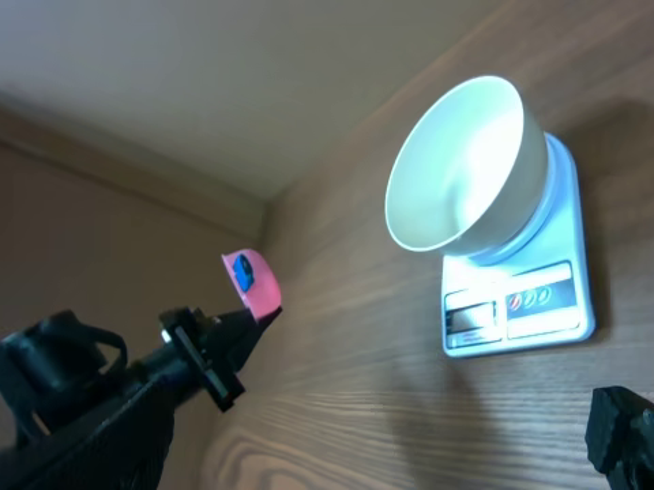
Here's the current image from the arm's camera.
Side offset from my fingertips to the white scale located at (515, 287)?
a. 0.11m left b. 0.11m right
Answer: b. 0.11m right
